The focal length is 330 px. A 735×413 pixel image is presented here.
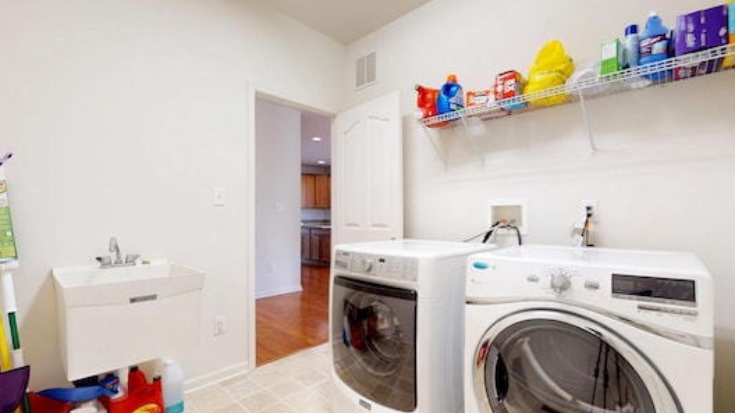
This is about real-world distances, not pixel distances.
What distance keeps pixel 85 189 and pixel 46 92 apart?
18.5 inches

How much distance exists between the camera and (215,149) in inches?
84.7

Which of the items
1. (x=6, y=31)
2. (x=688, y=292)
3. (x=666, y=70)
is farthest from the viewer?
(x=6, y=31)

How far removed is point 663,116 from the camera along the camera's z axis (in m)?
1.46

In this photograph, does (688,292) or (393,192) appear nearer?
(688,292)

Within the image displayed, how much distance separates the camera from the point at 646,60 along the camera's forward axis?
131 cm

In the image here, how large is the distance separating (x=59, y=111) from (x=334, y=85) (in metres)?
1.81

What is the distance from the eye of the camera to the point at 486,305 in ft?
3.60

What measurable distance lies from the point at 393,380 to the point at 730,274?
56.1 inches

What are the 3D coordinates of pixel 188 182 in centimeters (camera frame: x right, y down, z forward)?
(-108, -14, 204)

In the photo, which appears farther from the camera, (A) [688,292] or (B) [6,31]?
(B) [6,31]

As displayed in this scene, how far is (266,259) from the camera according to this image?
4279mm

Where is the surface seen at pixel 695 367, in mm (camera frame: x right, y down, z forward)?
(794, 392, 774)

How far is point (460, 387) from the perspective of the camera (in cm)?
144

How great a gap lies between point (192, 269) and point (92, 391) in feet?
2.18

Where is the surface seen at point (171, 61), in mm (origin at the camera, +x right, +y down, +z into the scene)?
(-1136, -839, 1990)

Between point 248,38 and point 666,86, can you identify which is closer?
point 666,86

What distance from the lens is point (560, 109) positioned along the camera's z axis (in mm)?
1749

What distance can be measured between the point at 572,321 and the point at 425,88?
1725 mm

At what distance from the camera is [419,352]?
128 cm

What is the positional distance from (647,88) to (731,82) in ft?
0.86

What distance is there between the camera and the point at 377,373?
4.81 feet

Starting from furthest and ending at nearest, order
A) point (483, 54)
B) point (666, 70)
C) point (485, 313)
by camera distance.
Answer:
1. point (483, 54)
2. point (666, 70)
3. point (485, 313)
